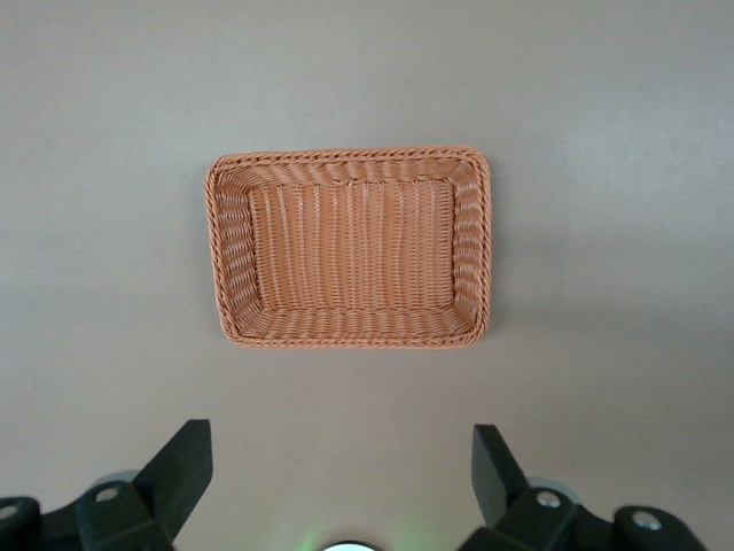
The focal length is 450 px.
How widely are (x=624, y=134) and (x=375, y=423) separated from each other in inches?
20.12

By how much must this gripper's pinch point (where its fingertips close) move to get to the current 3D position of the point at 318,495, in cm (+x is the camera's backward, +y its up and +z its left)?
(-51.9, -27.0, 7.1)

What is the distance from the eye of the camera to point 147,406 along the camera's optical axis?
674 mm

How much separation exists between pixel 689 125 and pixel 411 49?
359mm

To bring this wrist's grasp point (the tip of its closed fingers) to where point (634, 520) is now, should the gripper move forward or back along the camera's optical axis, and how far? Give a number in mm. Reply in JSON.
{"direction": "back", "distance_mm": 69}

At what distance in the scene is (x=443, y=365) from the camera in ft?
2.06

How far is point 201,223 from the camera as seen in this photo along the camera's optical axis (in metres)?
0.61

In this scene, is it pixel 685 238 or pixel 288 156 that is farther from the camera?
pixel 685 238

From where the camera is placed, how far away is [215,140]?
58.9 centimetres

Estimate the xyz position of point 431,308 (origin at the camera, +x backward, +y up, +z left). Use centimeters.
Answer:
(-61.2, -3.8, -8.4)

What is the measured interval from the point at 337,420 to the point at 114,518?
58.1 centimetres

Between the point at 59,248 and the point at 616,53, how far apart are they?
78.7 centimetres

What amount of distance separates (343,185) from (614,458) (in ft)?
1.80

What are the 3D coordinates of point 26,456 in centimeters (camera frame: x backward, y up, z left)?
(-70.4, -28.1, 54.9)

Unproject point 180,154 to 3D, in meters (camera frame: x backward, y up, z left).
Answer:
(-0.596, 0.170, 0.256)

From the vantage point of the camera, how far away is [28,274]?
25.32 inches

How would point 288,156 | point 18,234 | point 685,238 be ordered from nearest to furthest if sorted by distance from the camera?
point 288,156 < point 685,238 < point 18,234

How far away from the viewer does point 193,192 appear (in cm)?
60.4

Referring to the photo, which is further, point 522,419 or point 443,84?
point 522,419

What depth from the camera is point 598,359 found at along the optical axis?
2.010ft

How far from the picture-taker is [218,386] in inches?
25.95

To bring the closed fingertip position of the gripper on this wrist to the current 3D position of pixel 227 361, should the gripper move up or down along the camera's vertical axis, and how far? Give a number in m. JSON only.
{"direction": "down", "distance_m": 0.056}

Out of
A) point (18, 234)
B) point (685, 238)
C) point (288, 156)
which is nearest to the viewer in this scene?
point (288, 156)

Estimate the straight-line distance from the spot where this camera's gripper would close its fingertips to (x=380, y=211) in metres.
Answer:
0.45

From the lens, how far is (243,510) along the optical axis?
69.8 centimetres

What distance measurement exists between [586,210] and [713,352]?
0.27m

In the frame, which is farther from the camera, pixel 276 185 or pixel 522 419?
pixel 522 419
